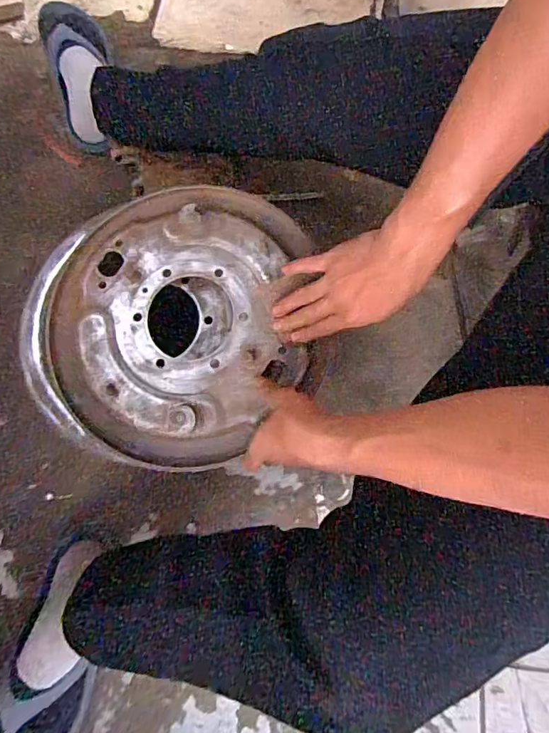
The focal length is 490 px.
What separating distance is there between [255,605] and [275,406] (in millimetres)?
158

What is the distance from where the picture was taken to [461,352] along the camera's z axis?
40.7cm

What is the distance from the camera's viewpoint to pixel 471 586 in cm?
35.4

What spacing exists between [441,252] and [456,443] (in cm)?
14.9

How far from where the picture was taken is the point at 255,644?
0.402 meters

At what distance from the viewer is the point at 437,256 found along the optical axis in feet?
1.199

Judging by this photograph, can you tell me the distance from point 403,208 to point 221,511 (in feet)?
1.596

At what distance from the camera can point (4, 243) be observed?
0.807 metres

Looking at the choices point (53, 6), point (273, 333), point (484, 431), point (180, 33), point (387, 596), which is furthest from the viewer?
point (180, 33)

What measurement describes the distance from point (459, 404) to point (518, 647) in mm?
148

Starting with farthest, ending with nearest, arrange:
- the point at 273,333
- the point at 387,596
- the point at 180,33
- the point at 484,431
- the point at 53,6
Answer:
the point at 180,33
the point at 53,6
the point at 273,333
the point at 387,596
the point at 484,431

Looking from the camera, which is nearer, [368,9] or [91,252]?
[91,252]

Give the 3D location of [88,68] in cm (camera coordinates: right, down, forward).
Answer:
(-29.4, -47.5, 72.5)

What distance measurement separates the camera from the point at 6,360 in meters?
0.768

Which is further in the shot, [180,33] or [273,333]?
[180,33]

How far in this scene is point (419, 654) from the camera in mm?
329

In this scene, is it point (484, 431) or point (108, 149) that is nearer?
point (484, 431)

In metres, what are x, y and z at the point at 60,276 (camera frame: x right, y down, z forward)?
(-0.243, -0.107, 0.557)

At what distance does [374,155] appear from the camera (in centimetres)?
53.5

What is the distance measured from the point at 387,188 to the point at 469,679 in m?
0.452

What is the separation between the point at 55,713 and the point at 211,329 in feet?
1.547

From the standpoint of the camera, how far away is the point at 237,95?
589mm

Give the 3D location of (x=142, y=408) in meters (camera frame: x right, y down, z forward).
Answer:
(-0.133, 0.038, 0.514)
